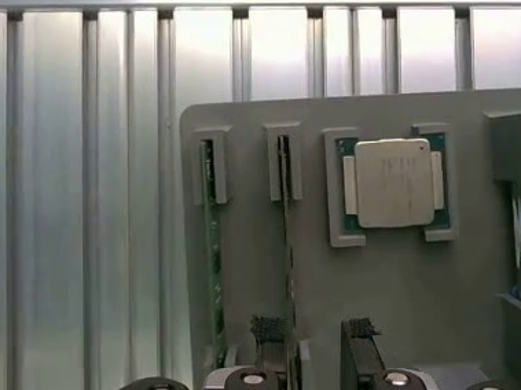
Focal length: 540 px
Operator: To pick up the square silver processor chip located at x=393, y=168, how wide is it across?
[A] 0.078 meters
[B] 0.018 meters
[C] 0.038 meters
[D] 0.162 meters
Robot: C
